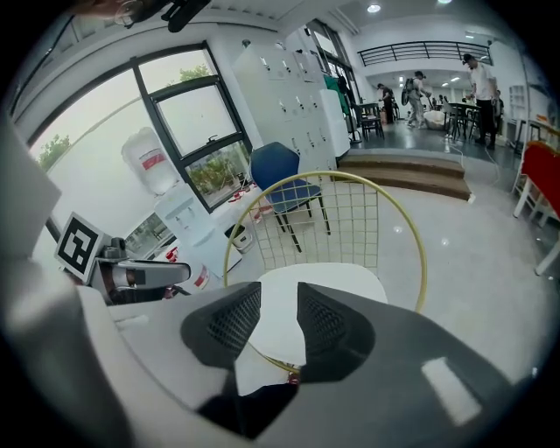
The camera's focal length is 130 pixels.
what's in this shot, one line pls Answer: A fisheye view past a gripper's dark jaws toward a round gold-framed wire chair with a white seat, in a bright room with people in the background.
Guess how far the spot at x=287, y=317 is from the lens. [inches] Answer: About 12.6 inches
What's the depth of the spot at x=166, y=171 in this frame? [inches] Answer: About 28.3 inches
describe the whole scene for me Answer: It's a bright indoor space with large dark-framed windows on the left, a water dispenser, pale lockers and a blue chair. A gold wire-backed chair with a white seat is right in front of the gripper. Farther back, brown steps lead up to an area with tables, chairs and a few people.
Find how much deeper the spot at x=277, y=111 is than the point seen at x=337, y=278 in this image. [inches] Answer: About 26.5 inches
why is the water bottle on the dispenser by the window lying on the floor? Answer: It isn't on the floor; the big bottle is sitting upside down on top of the dispenser.
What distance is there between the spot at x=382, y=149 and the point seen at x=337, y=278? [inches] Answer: About 85.5 inches
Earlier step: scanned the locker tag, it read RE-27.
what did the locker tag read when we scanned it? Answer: The locker tag read RE-27.
